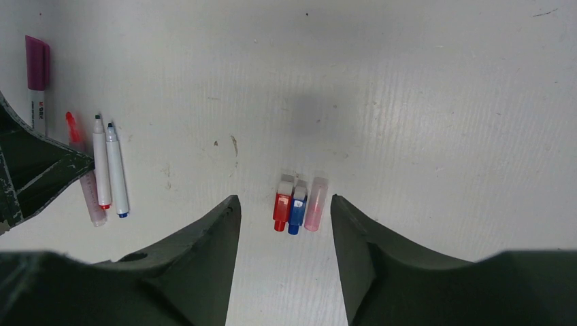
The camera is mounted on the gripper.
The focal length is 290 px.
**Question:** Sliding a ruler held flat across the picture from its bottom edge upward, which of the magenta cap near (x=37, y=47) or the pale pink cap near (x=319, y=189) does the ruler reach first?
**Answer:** the pale pink cap

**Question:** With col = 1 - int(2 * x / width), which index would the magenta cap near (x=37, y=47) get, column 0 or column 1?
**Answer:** column 1

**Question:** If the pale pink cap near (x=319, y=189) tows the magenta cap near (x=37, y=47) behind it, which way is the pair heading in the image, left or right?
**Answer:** right

